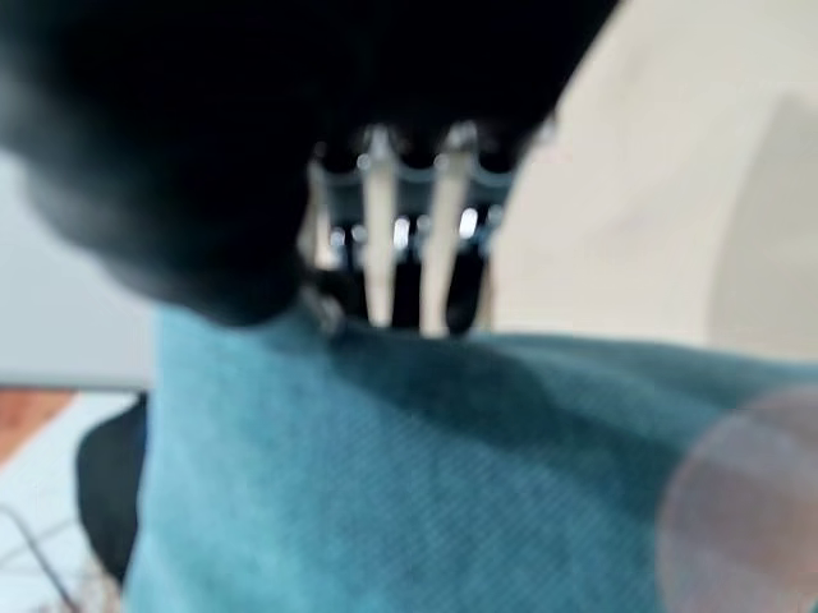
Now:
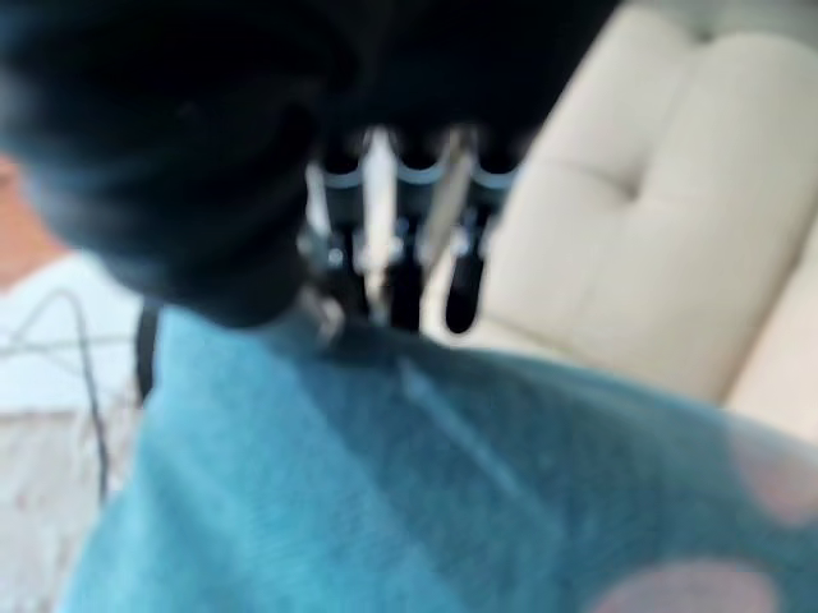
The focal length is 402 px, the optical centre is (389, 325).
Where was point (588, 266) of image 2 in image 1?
[507, 244]
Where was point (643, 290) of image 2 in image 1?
[560, 254]
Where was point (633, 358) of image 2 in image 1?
[567, 317]
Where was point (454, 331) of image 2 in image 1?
on the gripper
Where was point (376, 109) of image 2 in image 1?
on the gripper
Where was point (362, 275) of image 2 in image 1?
on the gripper
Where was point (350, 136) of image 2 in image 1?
on the gripper
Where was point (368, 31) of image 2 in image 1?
on the gripper
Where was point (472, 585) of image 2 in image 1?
out of view
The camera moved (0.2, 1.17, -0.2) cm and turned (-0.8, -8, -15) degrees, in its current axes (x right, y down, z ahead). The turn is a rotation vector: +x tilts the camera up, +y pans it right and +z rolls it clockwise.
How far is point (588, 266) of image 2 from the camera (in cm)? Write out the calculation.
In image 1: (507, 244)
Lens distortion: small
With the camera's turn undone = (507, 244) rotated by (0.8, 8, 15) degrees = (590, 276)
Disparity in y = 276 - 266 = 10 px
Pixels from centre = 276 - 325 = -49 px
Depth = (focal length * move down - pixels from centre * move ahead) / disparity = (402 * 1.17 - (-49) * (-0.2)) / 10 = (470.34 - 9.8) / 10 = 460.54 / 10 = 46.1 cm
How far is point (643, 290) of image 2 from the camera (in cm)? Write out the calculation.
In image 1: (560, 254)
Lens distortion: small
With the camera's turn undone = (560, 254) rotated by (0.8, 8, 15) degrees = (646, 301)
Disparity in y = 301 - 290 = 11 px
Pixels from centre = 301 - 325 = -24 px
Depth = (focal length * move down - pixels from centre * move ahead) / disparity = (402 * 1.17 - (-24) * (-0.2)) / 11 = (470.34 - 4.8) / 11 = 465.54 / 11 = 42.3 cm
